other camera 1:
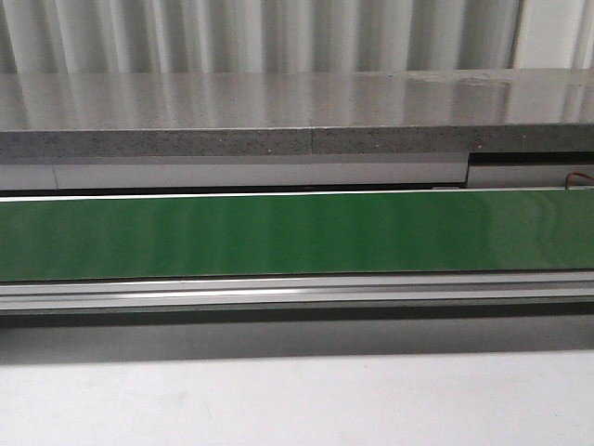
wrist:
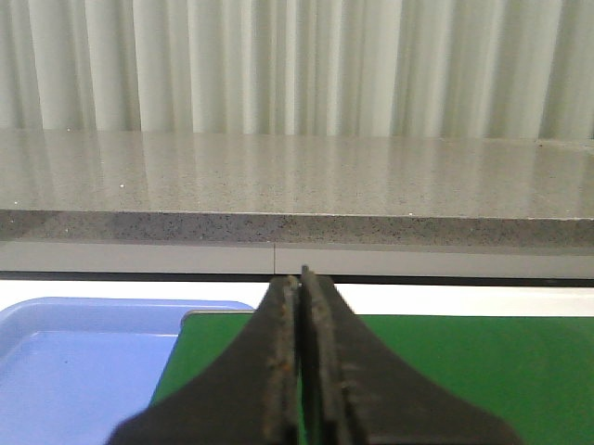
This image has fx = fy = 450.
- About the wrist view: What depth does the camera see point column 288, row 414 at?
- 6.7 cm.
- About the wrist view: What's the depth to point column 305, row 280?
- 12.0 cm.
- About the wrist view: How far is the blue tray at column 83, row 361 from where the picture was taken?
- 42.9 cm.
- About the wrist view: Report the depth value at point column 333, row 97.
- 105.8 cm.
